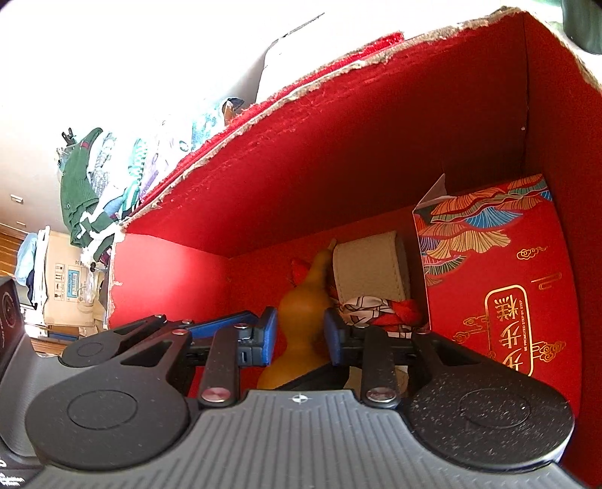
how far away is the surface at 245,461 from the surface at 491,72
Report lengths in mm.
About 141 mm apart.
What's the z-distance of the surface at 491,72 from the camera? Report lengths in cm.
7.6 cm, roughly.
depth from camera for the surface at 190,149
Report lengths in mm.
Around 471 mm.
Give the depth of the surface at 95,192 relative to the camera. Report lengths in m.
That's 0.450 m.
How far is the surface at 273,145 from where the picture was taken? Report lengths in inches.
It's roughly 5.0 in from the lens.
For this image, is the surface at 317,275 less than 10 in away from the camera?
yep
